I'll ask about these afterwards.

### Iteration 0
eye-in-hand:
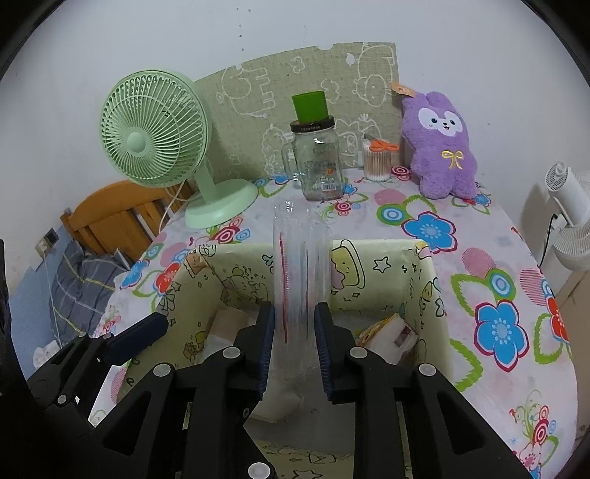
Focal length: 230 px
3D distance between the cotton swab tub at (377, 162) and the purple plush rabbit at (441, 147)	13 centimetres
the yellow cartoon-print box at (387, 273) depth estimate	16 centimetres
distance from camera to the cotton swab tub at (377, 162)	38 centimetres
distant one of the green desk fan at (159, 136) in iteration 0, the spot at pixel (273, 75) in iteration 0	the spot at pixel (273, 75) in iteration 0
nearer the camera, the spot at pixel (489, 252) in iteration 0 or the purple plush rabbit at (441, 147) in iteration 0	the spot at pixel (489, 252) in iteration 0

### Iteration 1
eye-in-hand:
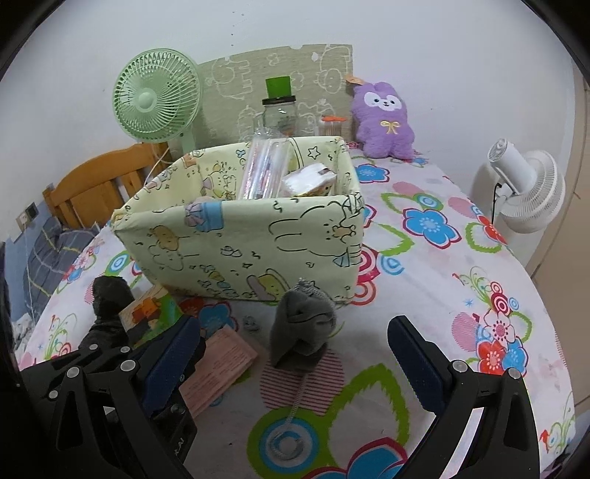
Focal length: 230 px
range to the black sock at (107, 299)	16 centimetres
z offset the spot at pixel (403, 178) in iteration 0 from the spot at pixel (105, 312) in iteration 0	10 centimetres
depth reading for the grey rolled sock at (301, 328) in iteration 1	11 centimetres
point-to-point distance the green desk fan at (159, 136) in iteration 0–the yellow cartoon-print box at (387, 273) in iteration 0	34 centimetres
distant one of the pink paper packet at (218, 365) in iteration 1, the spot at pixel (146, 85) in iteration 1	the spot at pixel (146, 85) in iteration 1
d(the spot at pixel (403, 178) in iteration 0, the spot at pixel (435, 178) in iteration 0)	9 centimetres
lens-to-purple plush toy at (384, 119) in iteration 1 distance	40 centimetres
